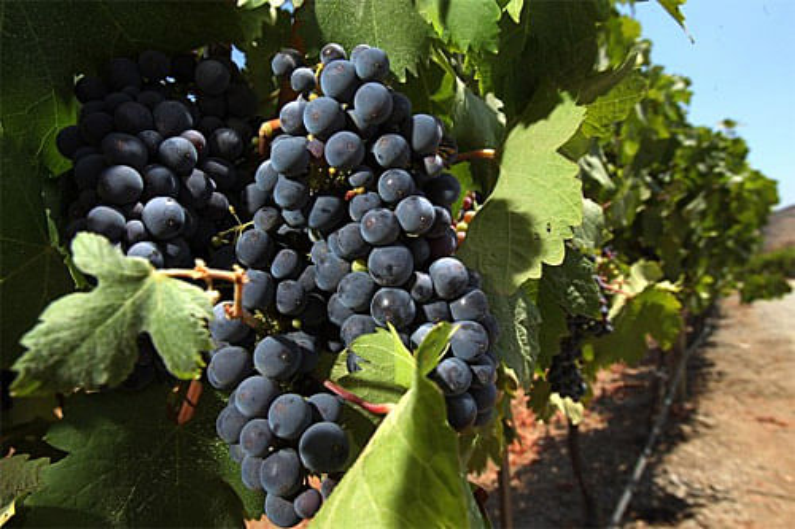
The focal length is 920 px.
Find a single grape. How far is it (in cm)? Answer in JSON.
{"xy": [325, 448], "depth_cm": 27.0}
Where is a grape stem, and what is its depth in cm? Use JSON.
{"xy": [218, 277], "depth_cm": 26.1}
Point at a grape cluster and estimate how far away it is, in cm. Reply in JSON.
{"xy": [161, 154], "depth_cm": 29.4}
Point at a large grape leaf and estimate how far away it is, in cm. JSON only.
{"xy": [137, 467], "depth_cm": 29.7}
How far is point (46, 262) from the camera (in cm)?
28.9
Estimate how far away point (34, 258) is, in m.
0.286
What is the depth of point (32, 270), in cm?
28.6
